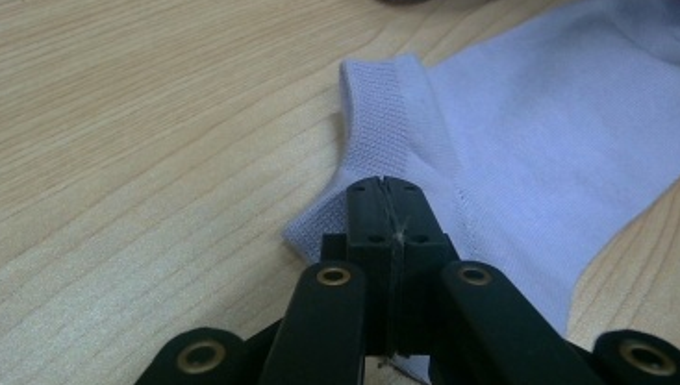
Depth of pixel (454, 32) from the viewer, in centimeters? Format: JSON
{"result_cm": 15.7}
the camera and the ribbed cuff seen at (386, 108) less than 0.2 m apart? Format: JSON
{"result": true}
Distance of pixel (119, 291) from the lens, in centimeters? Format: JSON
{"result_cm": 9.9}
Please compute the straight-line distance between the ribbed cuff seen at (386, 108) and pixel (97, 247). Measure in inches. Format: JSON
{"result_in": 3.3}
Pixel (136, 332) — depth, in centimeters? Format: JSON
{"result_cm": 9.5}
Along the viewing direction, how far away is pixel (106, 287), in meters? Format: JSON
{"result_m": 0.099}
